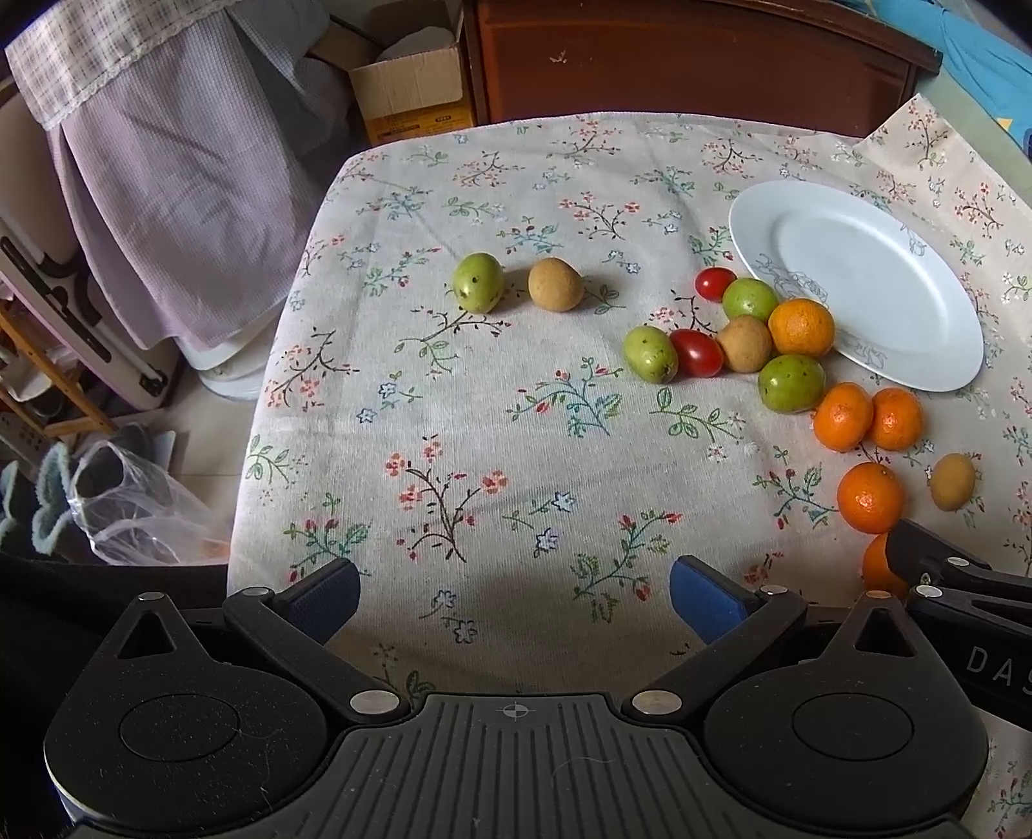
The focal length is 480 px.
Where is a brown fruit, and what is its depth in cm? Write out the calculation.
Location: (555, 284)
Edges: (533, 265), (575, 307)
Apparent span = sqrt((575 - 533)^2 + (307 - 265)^2) = 59 px
True span ≈ 3.1 cm
Depth = focal length * true span / apparent span = 480 * 3.1 / 59 = 25.2 cm
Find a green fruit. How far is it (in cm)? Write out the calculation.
Location: (478, 283)
Edges: (451, 277), (504, 288)
Apparent span = sqrt((504 - 451)^2 + (288 - 277)^2) = 54 px
True span ≈ 2.9 cm
Depth = focal length * true span / apparent span = 480 * 2.9 / 54 = 25.8 cm
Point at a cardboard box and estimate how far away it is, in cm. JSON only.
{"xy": [407, 91], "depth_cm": 42.4}
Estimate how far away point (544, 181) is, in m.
0.324
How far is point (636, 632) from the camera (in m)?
0.168
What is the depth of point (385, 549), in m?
0.191
